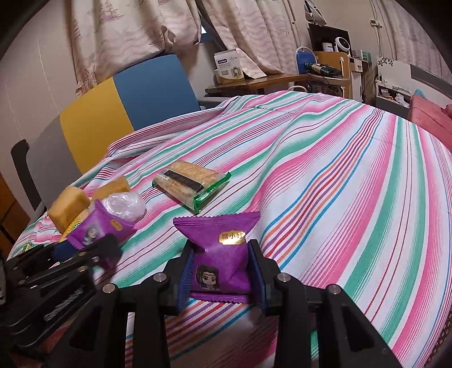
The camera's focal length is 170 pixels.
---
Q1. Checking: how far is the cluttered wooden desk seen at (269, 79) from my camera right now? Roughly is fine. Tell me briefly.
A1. Approximately 78 cm.

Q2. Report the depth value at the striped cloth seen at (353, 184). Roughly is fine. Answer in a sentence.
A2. It's about 14 cm away.

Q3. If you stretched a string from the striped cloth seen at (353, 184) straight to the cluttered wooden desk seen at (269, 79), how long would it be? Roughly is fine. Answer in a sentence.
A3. They're about 92 cm apart.

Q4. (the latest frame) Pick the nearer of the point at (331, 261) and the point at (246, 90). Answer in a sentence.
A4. The nearer one is the point at (331, 261).

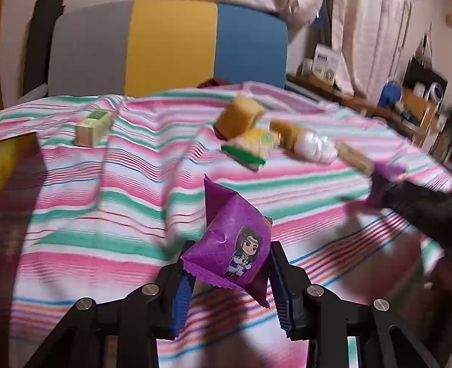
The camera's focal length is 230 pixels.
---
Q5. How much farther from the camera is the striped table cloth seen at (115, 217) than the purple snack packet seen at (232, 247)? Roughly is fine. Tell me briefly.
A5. Roughly 6 cm.

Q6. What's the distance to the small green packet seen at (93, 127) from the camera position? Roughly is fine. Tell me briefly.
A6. Close to 24 cm.

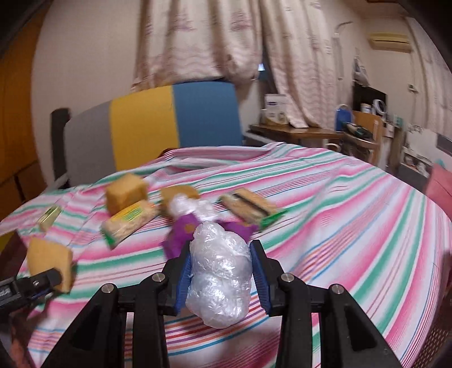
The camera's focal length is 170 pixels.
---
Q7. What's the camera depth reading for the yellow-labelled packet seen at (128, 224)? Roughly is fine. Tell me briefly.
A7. Maybe 22 cm.

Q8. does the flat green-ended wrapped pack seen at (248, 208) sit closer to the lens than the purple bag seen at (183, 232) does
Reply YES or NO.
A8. NO

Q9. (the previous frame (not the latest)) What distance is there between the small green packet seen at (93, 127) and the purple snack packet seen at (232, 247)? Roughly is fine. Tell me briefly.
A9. About 25 cm.

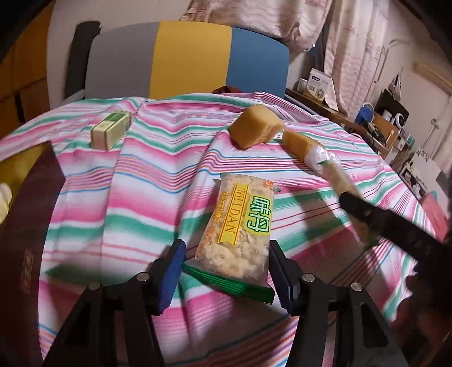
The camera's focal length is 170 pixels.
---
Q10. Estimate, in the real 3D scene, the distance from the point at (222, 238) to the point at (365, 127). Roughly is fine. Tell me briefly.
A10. approx 198 cm

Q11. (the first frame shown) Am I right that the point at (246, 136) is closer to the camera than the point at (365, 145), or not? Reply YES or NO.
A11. NO

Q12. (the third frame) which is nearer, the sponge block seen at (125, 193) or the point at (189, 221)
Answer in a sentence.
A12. I'd say the point at (189, 221).

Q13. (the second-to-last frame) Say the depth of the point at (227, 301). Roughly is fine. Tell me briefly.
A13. Estimated at 8 cm.

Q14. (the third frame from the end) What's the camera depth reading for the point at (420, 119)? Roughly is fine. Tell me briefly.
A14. About 142 cm from the camera.

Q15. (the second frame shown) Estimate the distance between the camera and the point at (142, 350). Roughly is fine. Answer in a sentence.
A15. The depth is 5 cm.

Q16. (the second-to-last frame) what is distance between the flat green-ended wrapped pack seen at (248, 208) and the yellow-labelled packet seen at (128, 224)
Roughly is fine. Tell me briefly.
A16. roughly 17 cm

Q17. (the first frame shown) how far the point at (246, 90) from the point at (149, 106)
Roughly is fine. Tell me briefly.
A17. Approximately 49 cm.

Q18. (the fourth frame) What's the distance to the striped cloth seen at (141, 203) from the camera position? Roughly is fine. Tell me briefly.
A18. Estimated at 13 cm.

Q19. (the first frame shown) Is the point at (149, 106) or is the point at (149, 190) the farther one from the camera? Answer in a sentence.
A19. The point at (149, 106) is further away.

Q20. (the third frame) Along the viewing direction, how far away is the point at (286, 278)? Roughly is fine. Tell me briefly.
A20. Roughly 8 cm from the viewpoint.

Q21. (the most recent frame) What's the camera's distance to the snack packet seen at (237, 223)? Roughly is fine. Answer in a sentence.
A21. It's roughly 11 cm from the lens.

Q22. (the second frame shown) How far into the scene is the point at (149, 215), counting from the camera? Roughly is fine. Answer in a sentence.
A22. I'd say 19 cm.

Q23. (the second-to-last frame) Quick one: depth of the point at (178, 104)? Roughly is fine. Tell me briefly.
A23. Roughly 83 cm from the viewpoint.

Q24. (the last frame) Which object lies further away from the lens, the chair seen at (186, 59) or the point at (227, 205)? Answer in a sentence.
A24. I think the chair seen at (186, 59).

